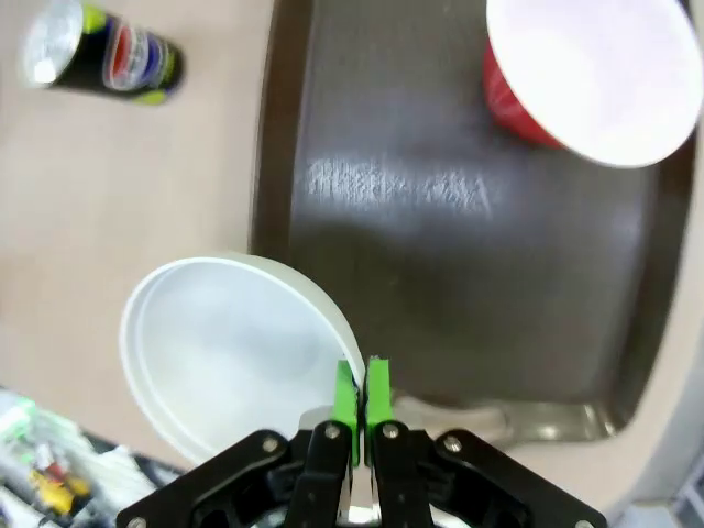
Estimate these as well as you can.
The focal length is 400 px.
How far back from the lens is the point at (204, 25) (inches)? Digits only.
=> 9.4
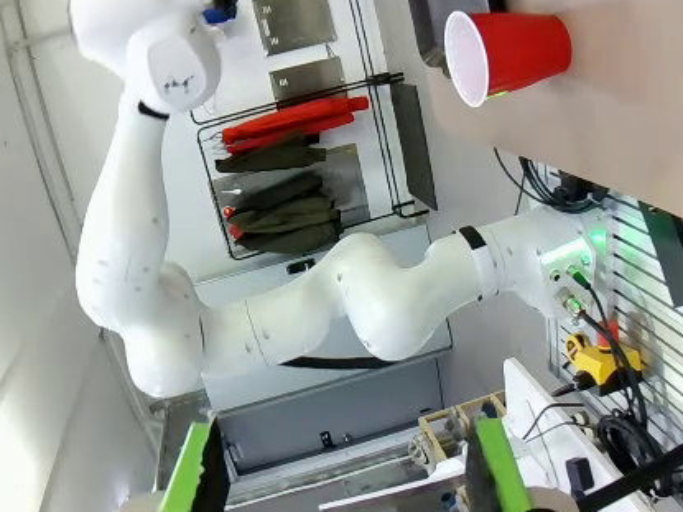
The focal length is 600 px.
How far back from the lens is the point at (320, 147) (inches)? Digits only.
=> 141.0
